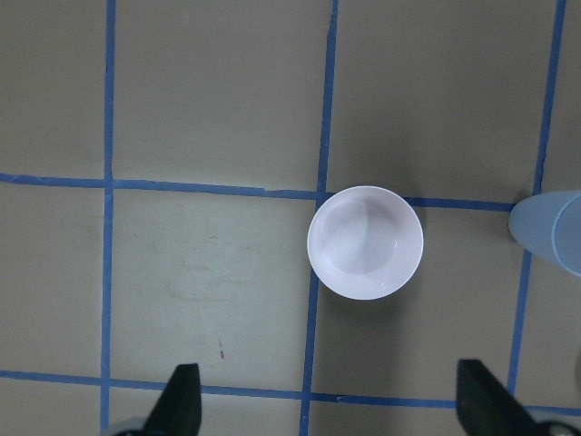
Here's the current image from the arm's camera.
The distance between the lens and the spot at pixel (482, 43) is 452 mm.
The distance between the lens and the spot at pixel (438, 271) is 481 mm.
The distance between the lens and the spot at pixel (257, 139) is 468 mm.
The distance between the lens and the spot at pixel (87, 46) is 460 mm.
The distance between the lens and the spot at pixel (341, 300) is 487 mm.
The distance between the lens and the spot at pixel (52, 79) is 464 mm.
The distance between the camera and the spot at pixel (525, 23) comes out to 448 mm.
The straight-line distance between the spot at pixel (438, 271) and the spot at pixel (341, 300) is 116 mm.
